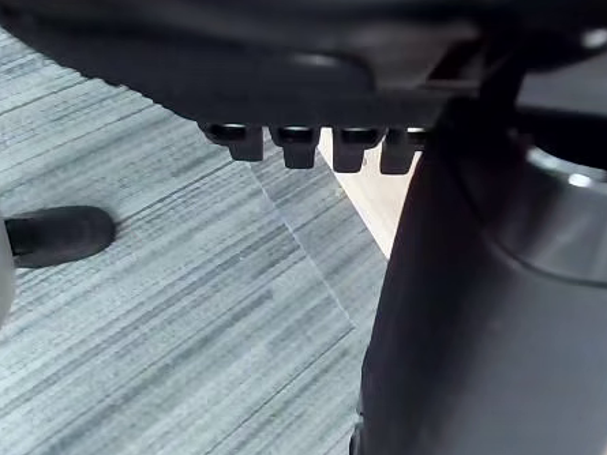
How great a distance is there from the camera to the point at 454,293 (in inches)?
2.22

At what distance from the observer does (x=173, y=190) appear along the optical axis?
57.4cm

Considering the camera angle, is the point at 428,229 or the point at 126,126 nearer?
the point at 428,229

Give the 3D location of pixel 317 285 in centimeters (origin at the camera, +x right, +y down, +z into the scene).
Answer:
(2.1, 9.0, 63.7)

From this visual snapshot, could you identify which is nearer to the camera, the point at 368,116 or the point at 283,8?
the point at 283,8

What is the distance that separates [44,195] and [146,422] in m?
0.314

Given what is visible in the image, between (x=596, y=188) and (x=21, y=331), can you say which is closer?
(x=596, y=188)

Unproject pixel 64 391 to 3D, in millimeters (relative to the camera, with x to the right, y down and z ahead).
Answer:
(-287, 198, 517)

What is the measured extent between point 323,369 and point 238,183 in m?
0.314

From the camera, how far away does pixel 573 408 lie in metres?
0.052

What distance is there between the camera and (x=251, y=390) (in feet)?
1.934

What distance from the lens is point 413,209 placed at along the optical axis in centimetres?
6.5

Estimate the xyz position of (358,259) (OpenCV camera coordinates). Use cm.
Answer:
(9.0, 5.2, 66.7)

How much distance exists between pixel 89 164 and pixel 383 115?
55.8 cm

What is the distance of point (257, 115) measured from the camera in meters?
0.076

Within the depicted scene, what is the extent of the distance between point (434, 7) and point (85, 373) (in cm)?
59.3

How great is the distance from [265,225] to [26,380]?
342mm

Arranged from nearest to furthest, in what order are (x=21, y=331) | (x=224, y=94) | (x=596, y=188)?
(x=596, y=188)
(x=224, y=94)
(x=21, y=331)

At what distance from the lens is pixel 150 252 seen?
559 millimetres

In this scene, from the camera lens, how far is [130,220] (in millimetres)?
553

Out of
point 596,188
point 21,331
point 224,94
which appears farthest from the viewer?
point 21,331

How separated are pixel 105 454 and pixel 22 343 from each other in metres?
0.168

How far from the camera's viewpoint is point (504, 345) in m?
0.052
